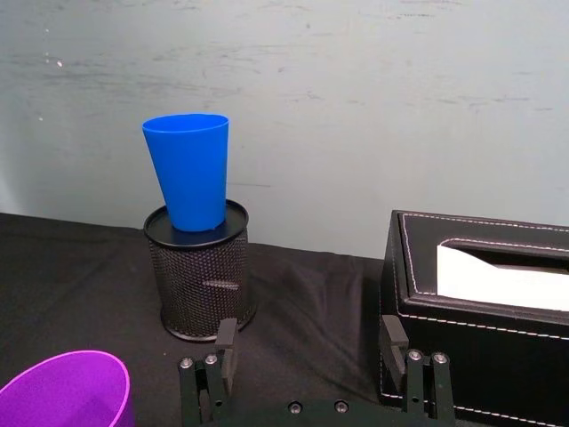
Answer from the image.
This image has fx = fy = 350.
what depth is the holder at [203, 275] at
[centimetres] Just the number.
26.8
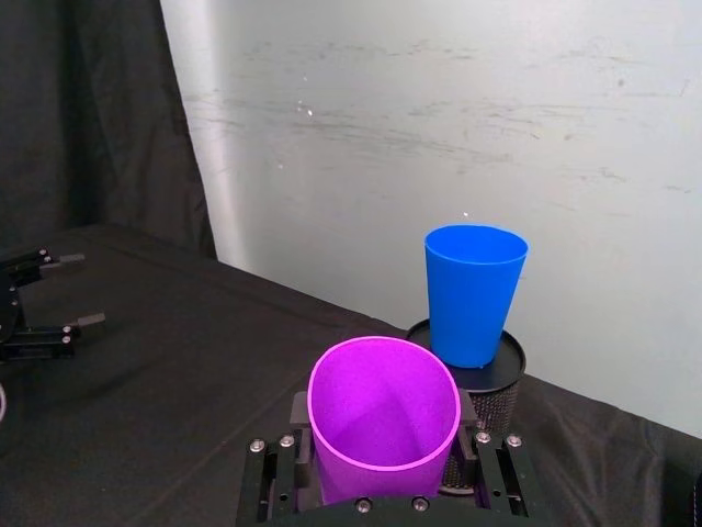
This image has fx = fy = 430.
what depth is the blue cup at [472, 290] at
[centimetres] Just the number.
25.5
